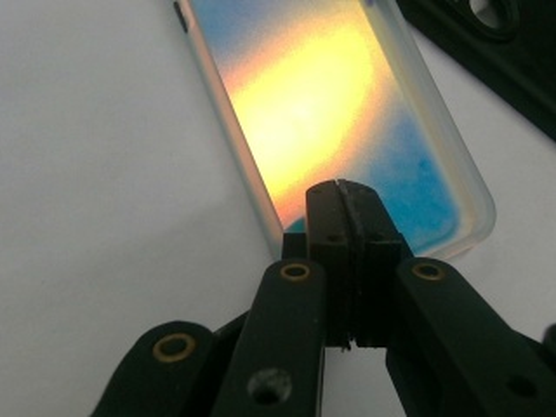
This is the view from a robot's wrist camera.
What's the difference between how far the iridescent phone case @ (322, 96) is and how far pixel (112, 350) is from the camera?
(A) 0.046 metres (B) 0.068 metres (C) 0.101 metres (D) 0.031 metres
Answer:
D
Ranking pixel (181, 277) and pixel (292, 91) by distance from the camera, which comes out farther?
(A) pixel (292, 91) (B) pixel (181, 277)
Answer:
A
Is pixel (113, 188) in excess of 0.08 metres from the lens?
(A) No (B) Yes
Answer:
B
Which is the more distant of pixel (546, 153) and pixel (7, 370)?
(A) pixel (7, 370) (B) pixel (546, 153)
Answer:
B
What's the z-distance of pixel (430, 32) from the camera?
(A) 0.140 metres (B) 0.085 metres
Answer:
A
